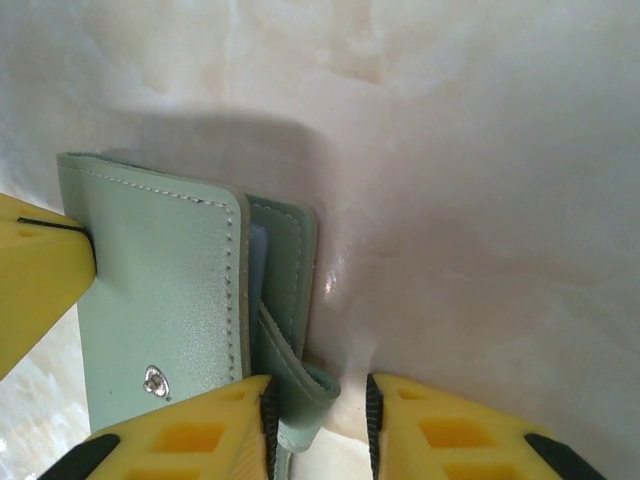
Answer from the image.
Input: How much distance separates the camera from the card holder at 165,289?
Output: Approximately 3.8 inches.
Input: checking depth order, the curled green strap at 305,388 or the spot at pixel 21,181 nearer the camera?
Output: The curled green strap at 305,388 is closer.
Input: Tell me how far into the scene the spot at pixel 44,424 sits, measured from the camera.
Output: It's about 7.8 inches away.
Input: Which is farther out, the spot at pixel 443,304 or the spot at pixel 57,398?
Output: The spot at pixel 57,398 is the farther one.
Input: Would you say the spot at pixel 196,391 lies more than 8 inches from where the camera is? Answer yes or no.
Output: no
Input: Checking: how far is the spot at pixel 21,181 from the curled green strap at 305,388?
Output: About 5.2 inches, straight-line.
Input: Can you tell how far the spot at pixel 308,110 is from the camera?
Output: 3.2 inches.
